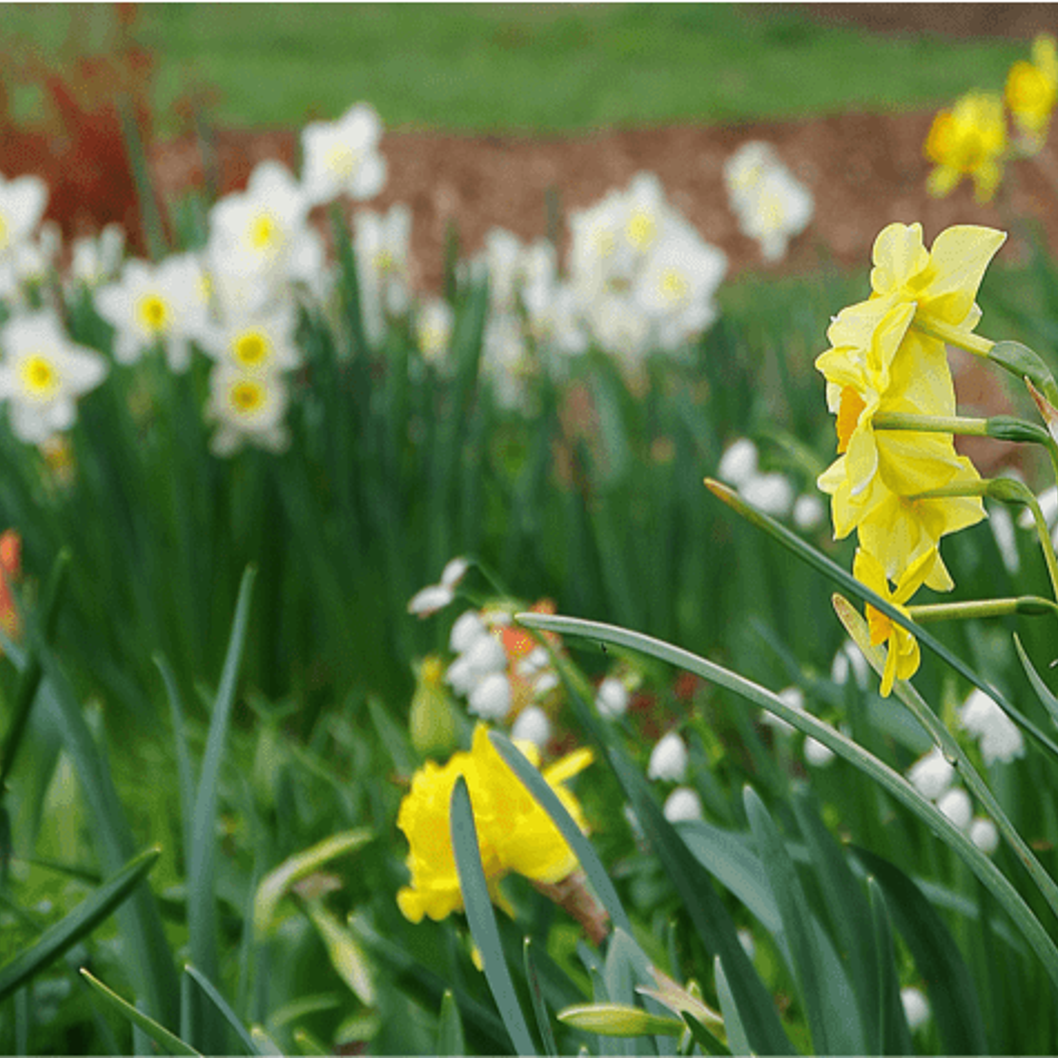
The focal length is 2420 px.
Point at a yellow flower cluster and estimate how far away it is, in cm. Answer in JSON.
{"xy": [903, 462], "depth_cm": 49.7}
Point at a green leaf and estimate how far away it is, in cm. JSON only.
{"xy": [45, 947], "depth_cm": 74.7}
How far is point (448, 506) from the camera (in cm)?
165.5
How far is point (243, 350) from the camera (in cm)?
164.7
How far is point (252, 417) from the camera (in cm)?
164.0
